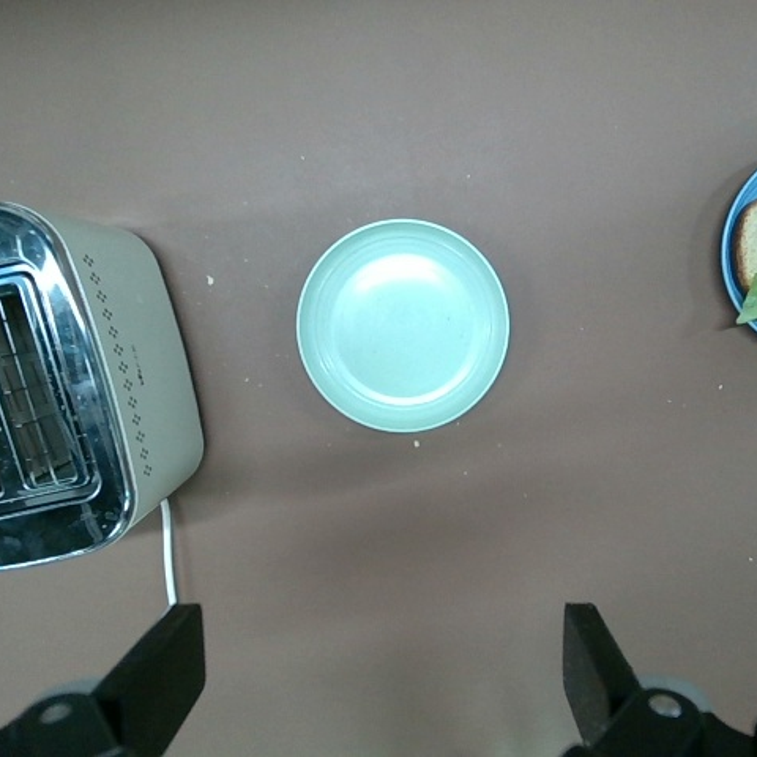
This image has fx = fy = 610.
Does the left half of the photo contain more or less of the toaster than the right half?
More
If this image were rotated 180 degrees, which side of the gripper would the toaster be on, left or right?
Right
